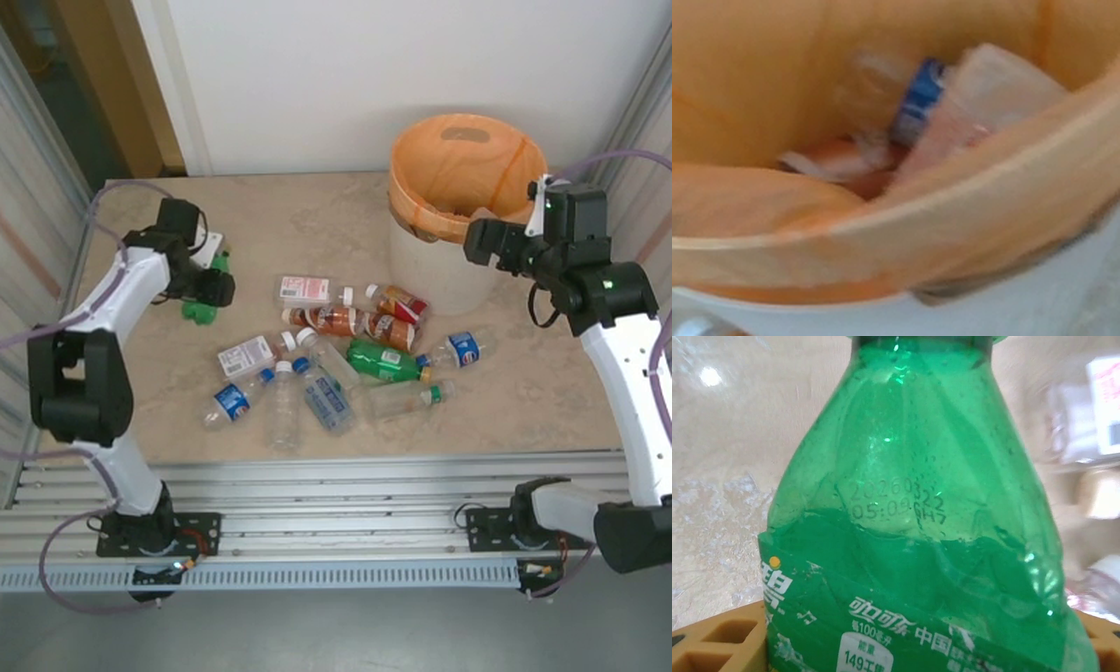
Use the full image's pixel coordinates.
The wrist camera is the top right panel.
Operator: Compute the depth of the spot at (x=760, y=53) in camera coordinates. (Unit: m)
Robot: Approx. 0.398 m
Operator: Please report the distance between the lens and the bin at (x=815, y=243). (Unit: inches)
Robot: Approx. 5.4 in
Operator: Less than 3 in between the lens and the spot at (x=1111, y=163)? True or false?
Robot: False
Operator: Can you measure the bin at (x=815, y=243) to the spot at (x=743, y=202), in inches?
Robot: Approx. 0.9 in
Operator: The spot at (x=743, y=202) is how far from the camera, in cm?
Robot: Approx. 14.8 cm
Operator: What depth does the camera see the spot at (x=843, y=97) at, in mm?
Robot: Approx. 424 mm
